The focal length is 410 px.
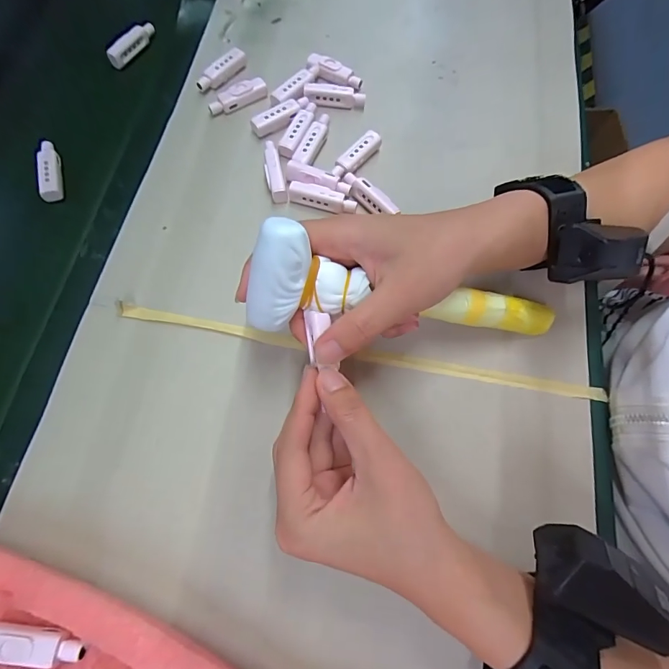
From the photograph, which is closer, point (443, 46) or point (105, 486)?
point (105, 486)

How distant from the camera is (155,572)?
0.249 metres

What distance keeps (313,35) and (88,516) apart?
475mm

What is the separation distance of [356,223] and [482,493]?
0.190 metres

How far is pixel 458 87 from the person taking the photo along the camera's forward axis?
40.6 cm

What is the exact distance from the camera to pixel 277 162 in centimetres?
34.4

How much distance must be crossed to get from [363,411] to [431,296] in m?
0.075

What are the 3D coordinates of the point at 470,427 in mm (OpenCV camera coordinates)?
(94, 65, 287)

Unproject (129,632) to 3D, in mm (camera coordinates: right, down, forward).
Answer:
(-104, 151, 209)

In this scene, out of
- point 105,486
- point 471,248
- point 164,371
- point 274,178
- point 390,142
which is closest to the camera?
point 471,248

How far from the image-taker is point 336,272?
0.239 meters

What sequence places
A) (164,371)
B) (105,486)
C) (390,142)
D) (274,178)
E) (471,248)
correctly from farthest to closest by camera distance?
(390,142), (274,178), (164,371), (105,486), (471,248)

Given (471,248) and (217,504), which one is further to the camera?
(217,504)

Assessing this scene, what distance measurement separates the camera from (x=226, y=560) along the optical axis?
0.837 feet

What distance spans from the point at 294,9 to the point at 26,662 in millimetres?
580

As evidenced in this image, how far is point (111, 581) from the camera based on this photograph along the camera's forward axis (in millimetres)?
246

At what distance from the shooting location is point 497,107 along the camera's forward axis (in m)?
0.400

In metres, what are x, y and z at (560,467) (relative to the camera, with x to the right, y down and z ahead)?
(0.154, 0.091, 0.282)

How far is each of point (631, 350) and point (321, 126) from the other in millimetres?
306

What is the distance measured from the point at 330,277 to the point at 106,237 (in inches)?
8.23

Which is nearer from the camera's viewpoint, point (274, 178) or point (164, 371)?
point (164, 371)

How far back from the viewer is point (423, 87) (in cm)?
40.0

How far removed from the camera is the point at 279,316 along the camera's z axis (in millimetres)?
240
